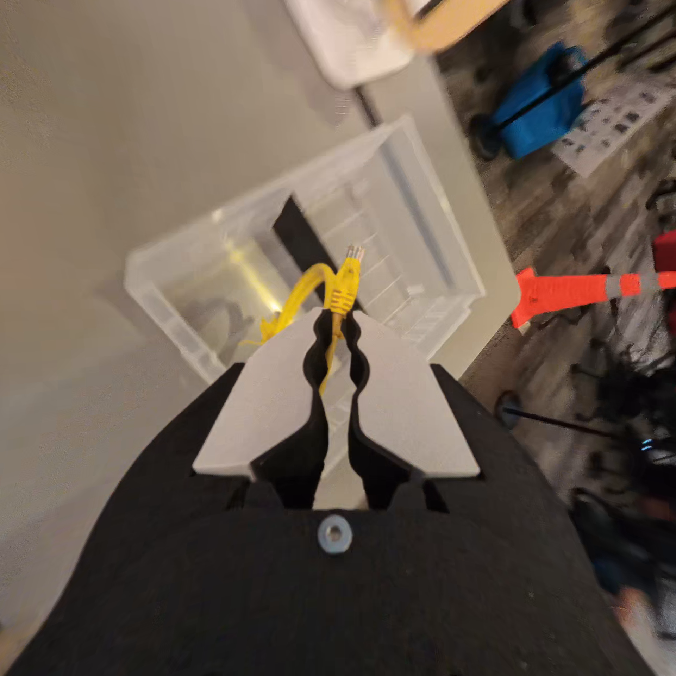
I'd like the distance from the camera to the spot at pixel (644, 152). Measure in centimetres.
282.9
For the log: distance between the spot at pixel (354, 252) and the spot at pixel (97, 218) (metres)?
0.243
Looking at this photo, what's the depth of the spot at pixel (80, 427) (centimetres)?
23.6
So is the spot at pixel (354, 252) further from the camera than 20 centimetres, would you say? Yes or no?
no
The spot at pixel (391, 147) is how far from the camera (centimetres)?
30.0
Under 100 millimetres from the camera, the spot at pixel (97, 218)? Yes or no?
no
